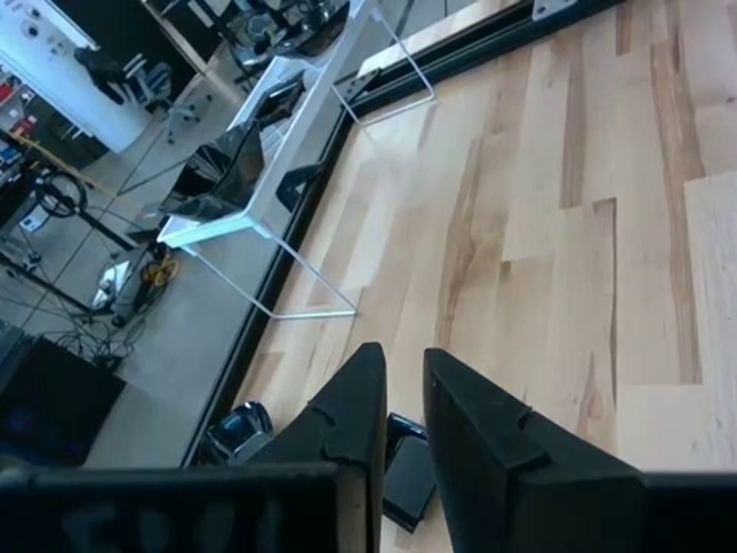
I want to know how far the surface at x=234, y=92 is from the camera.
A. 427 cm
B. 238 cm

A. 427 cm

How far is the surface at x=163, y=175 from me, looking through this camera?
A. 402 cm
B. 137 cm
C. 234 cm
D. 689 cm

A. 402 cm

camera to the surface at x=489, y=183 distance pls
A. 22 cm
B. 33 cm
C. 15 cm
D. 48 cm

D. 48 cm

Which is nearer to the camera, would you say: the surface at x=14, y=163 or the surface at x=171, y=123?
A. the surface at x=14, y=163
B. the surface at x=171, y=123

A. the surface at x=14, y=163

